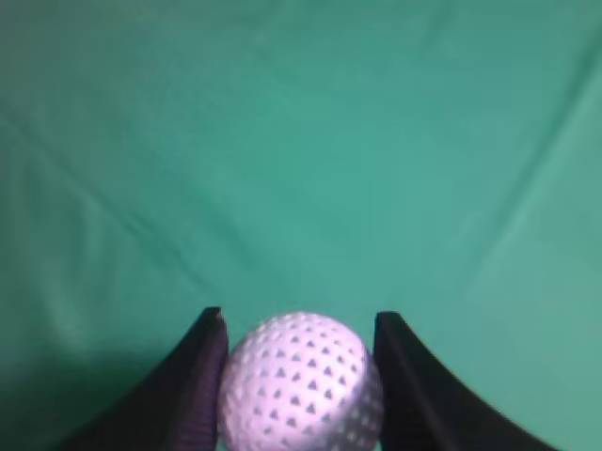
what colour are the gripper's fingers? black or very dark
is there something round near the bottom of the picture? yes, there is
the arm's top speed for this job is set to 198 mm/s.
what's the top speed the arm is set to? the arm's top speed is set to 198 mm/s.
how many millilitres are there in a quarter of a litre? there are 250 millilitres in a quarter of a litre.
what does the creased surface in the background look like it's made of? fabric, like a cloth
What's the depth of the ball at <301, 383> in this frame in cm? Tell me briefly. 9.0 cm or so.
